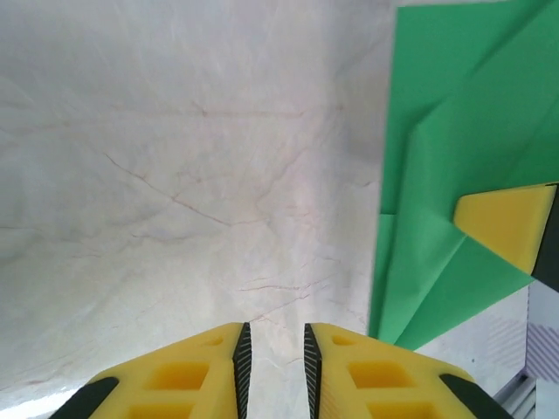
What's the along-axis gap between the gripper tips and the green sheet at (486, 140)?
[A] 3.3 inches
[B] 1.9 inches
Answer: A
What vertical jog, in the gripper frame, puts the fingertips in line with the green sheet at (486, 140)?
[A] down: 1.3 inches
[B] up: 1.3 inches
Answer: B
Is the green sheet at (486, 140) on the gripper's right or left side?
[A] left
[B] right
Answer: B
